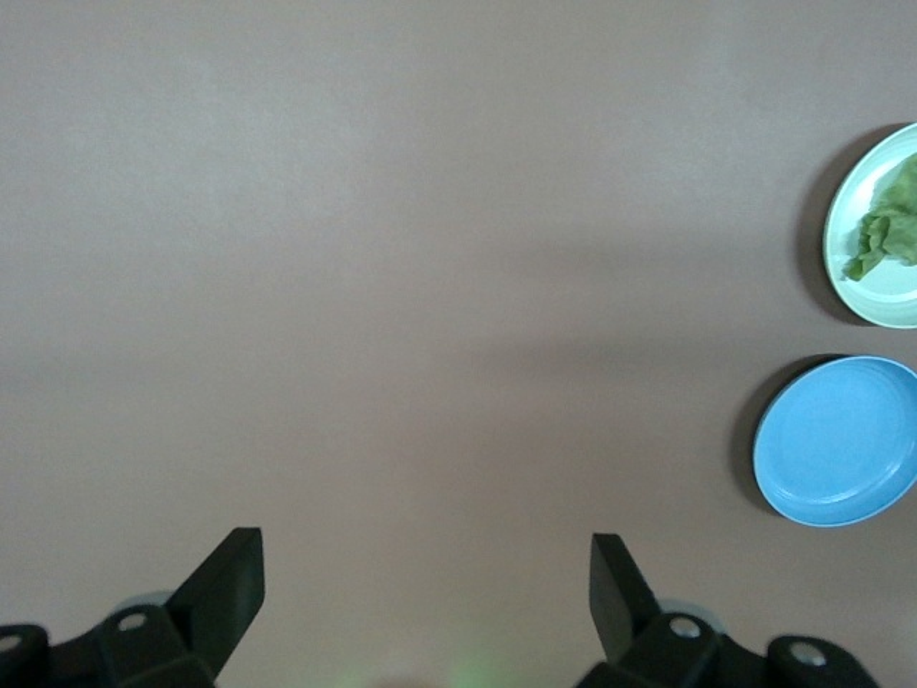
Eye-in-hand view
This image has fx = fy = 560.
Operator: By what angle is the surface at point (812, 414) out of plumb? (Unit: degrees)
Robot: 89
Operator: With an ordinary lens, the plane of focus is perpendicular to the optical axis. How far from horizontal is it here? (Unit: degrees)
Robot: 15
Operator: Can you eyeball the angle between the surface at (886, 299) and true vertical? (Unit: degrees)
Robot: 72
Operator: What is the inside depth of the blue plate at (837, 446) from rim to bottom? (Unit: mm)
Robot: 13
